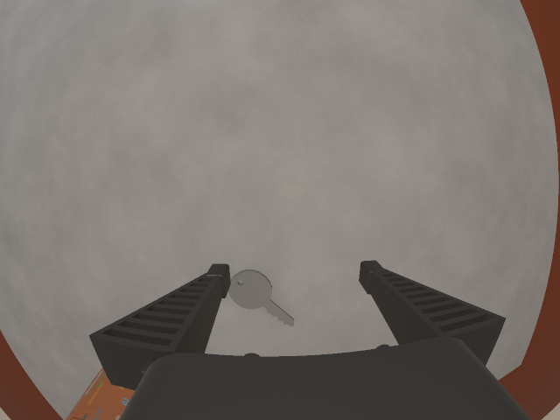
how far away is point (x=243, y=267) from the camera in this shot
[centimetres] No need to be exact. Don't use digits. sixteen centimetres
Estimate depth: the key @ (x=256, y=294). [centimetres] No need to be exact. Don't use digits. sixteen centimetres
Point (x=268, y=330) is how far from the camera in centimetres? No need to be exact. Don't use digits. seventeen centimetres
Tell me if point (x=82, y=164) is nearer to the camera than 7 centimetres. no
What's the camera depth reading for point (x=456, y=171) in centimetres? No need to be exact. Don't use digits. fifteen centimetres
